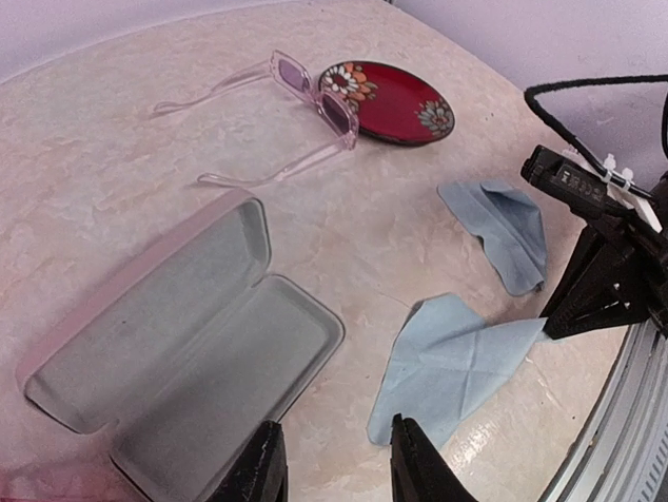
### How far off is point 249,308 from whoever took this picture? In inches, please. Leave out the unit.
9.5

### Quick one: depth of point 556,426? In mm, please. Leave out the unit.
236

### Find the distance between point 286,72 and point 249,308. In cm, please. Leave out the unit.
27.0

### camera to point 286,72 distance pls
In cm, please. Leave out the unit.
37.5

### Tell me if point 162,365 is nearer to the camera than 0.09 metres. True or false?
False

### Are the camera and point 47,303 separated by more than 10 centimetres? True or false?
True

